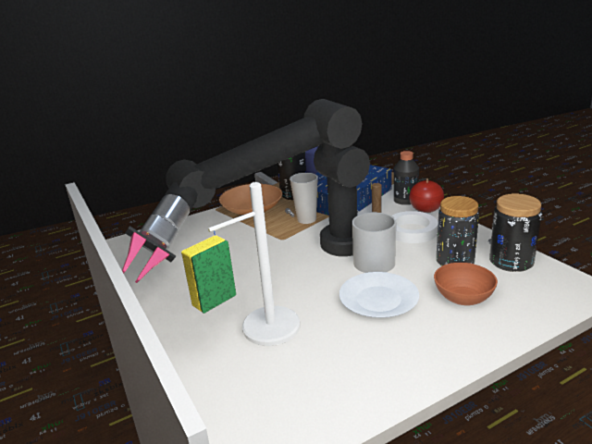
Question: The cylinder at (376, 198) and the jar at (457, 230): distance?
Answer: 29 cm

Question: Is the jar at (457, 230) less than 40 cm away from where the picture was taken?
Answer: No

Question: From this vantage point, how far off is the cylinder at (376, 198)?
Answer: 126 cm

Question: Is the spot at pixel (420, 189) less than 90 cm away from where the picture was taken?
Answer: No

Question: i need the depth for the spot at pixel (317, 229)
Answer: 124 cm

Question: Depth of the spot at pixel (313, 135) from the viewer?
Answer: 101 cm

